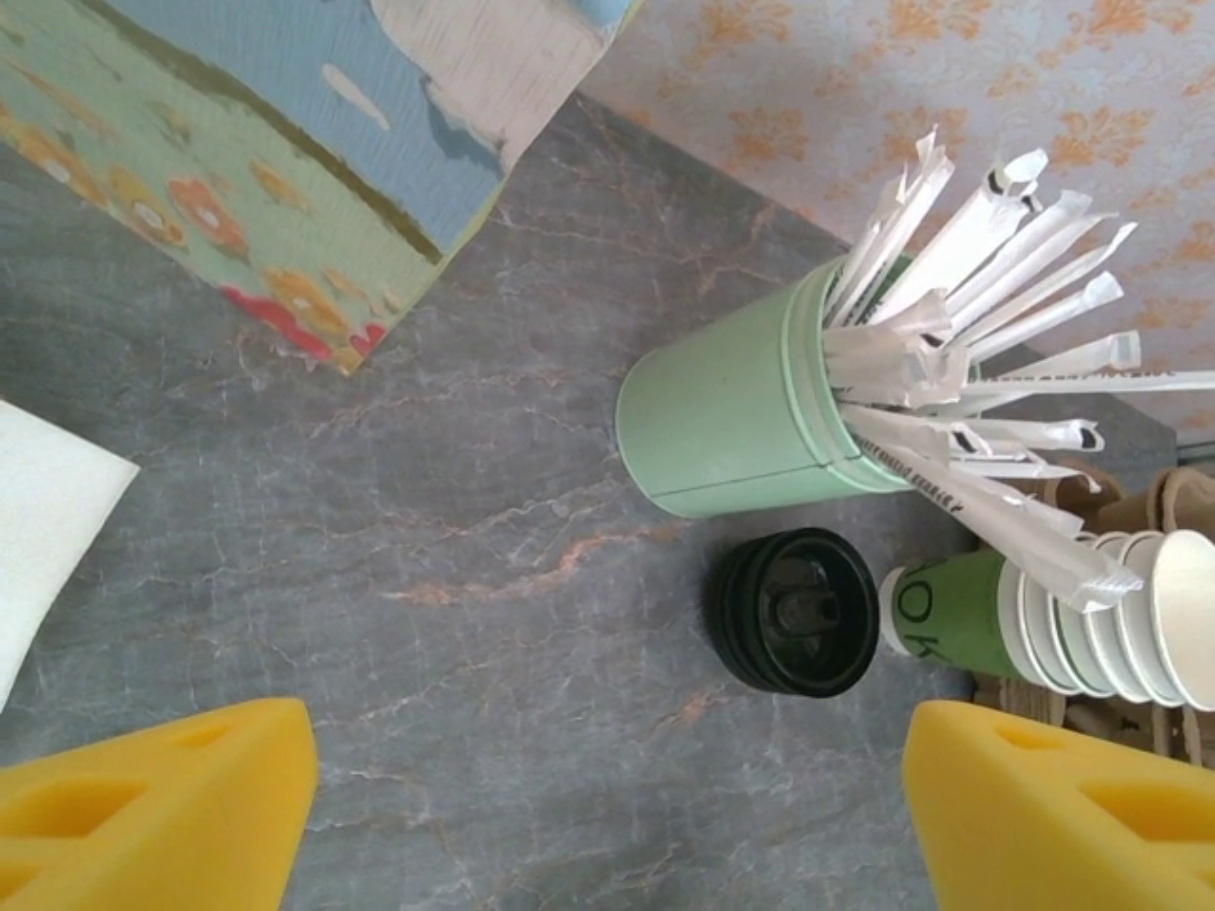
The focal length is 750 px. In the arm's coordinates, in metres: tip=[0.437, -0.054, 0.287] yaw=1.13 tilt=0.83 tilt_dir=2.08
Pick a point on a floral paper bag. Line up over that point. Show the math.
Floral paper bag: at (285, 152)
Where the gripper would land: (278, 647)
Gap right in the image ≈ -0.027 m
Gap up in the image ≈ 0.154 m
Image right, in the arm's axes = (cos(yaw), sin(yaw)) = (cos(1.13), sin(1.13)) = (0.427, 0.904)
Image up, in the arm's axes = (-sin(yaw), cos(yaw)) = (-0.904, 0.427)
Move = gap right × image right + gap up × image up = -0.027 × (0.427, 0.904) + 0.154 × (-0.904, 0.427) = (-0.151, 0.041) m
New position = tip + move = (0.437, -0.054) + (-0.151, 0.041) = (0.286, -0.013) m
Distance to move = √((-0.151)² + 0.041²) = 0.156 m
Lined up already (within 0.02 m)? 0.156 ≥ 0.02, so no
